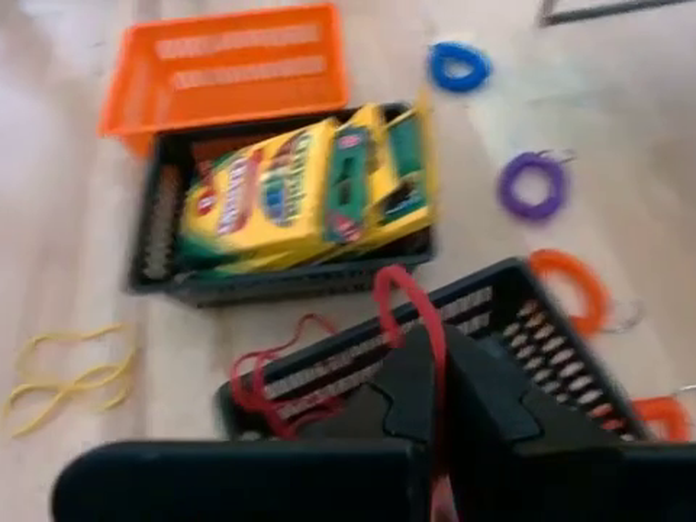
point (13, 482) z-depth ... 24.8 cm
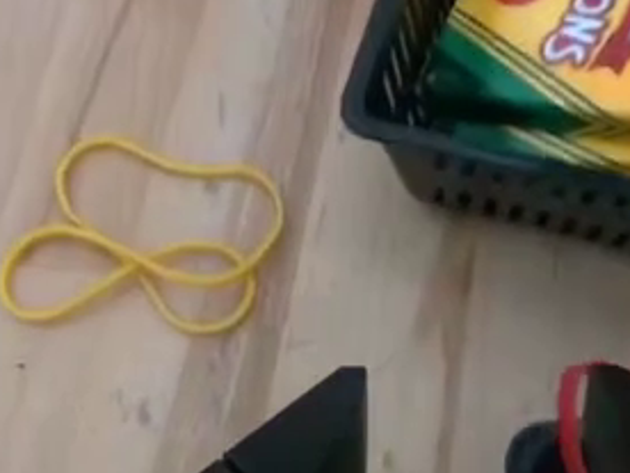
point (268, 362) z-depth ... 19.2 cm
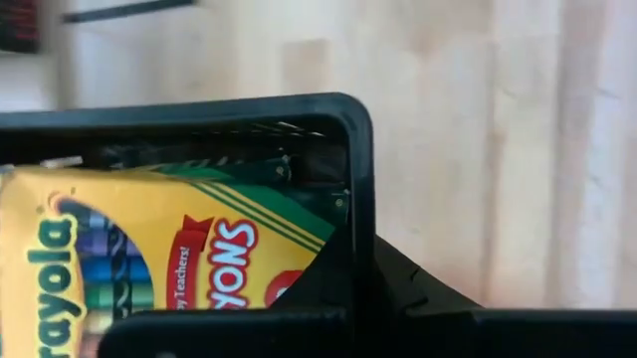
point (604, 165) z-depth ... 23.8 cm
